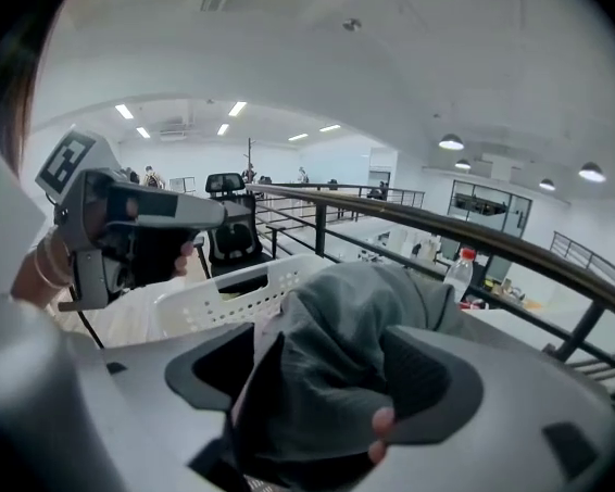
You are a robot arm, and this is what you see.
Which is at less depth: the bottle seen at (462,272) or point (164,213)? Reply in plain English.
Between the bottle seen at (462,272) and point (164,213), the one that comes first in depth is point (164,213).

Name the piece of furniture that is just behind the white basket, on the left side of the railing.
a black office chair

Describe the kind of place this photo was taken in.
a bright indoor workspace with white walls

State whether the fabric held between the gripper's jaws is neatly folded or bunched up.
The fabric is bunched up.

